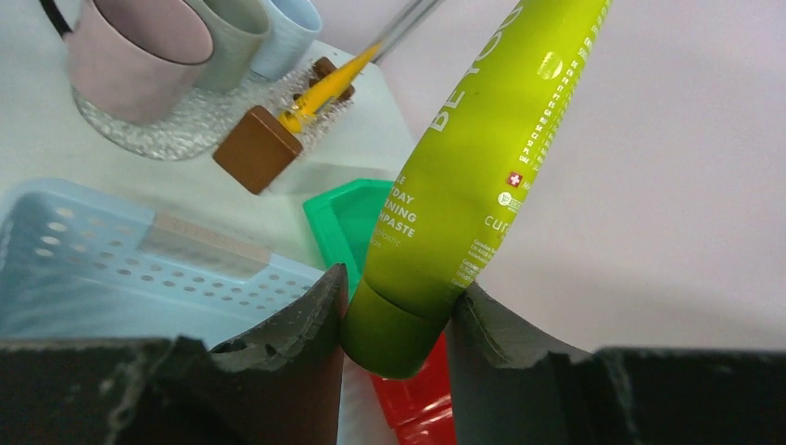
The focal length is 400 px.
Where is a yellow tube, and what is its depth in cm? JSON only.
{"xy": [465, 180], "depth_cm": 10.0}
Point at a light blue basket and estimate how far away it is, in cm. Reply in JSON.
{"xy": [116, 271], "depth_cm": 26.7}
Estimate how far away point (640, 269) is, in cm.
56.7
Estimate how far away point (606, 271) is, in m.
0.594
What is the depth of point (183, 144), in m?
0.379
